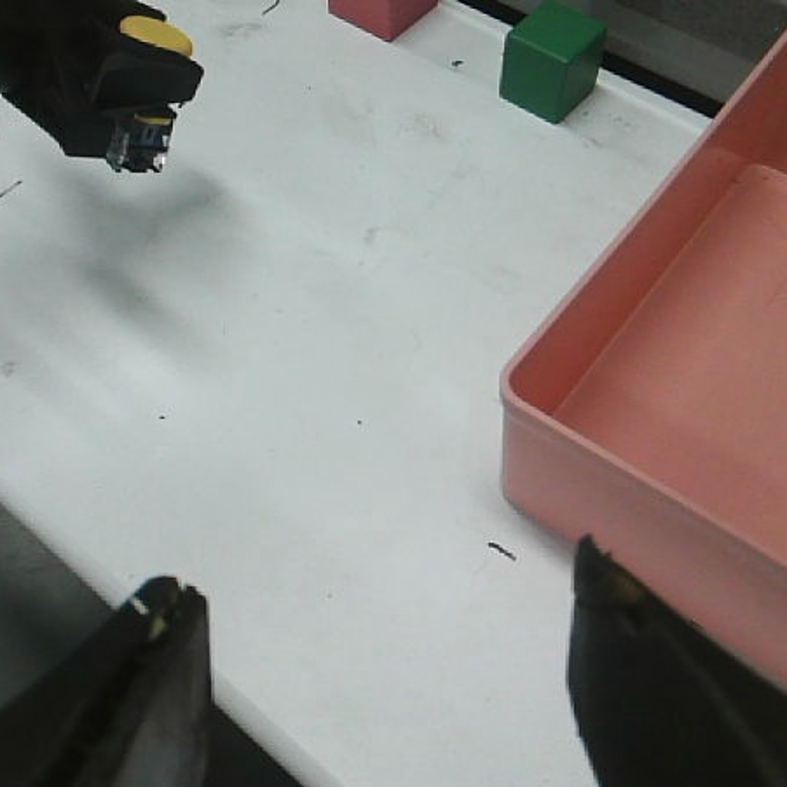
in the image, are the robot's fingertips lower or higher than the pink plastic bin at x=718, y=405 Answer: lower
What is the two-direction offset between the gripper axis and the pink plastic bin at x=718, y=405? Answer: right: 18.0 cm, then down: 9.3 cm
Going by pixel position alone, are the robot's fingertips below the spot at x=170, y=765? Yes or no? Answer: no
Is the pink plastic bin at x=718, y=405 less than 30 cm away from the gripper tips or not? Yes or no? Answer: no
